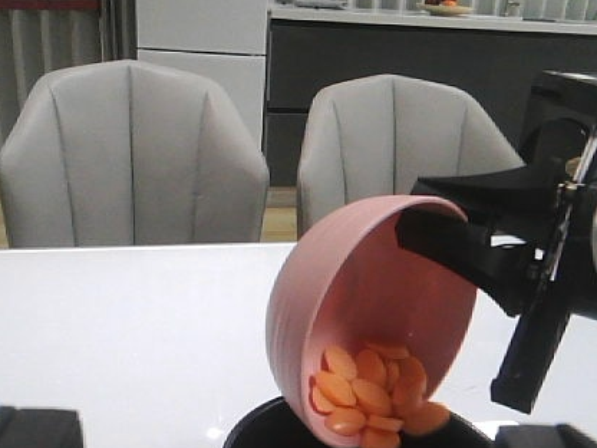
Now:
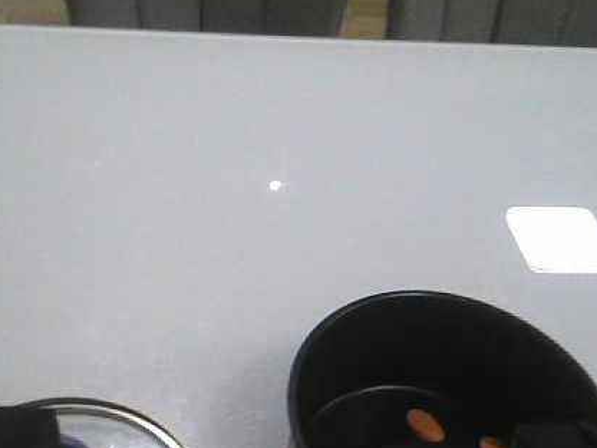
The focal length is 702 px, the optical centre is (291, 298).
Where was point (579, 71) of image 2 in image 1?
hidden
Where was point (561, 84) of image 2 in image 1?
hidden
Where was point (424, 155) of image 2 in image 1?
hidden
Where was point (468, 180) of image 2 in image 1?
hidden
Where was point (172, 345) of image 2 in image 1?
out of view
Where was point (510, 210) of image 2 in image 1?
hidden
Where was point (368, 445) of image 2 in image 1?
out of view
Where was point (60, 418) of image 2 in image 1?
out of view
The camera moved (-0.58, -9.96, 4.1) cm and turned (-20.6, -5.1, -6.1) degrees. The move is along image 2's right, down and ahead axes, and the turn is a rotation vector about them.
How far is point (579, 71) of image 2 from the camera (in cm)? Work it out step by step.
Same point in image 1: hidden, so can't triangulate
Depth ≈ 82.4 cm
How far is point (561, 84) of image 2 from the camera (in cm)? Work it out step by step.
Same point in image 1: hidden, so can't triangulate
Depth ≈ 79.7 cm
